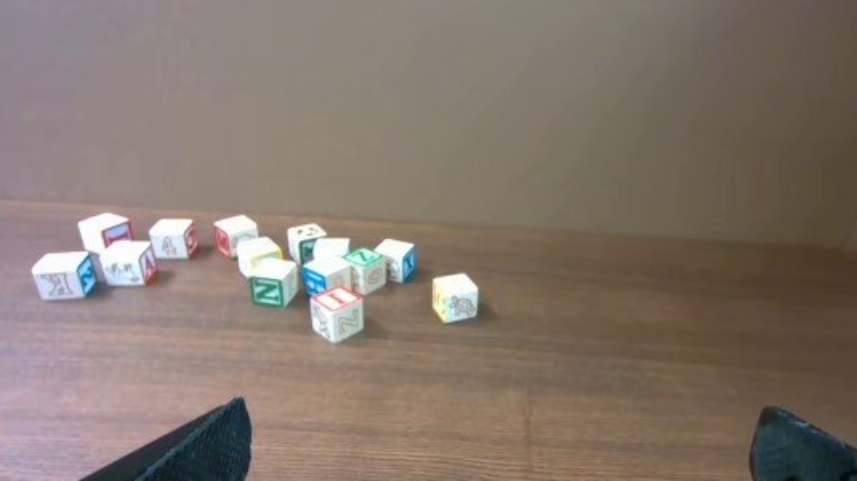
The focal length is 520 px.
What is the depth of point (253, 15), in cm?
53.5
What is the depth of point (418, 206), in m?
0.635
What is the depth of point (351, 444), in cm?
31.7
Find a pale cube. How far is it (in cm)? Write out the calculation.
Position in the image: (63, 271)
Edge pixels: (64, 252), (64, 299)
Size in pixels = 299 - 252 = 47 px
Actual size ≈ 3.9 cm
Distance = focal length × actual size / size in pixels = 520 × 3.9 / 47 = 43.1 cm
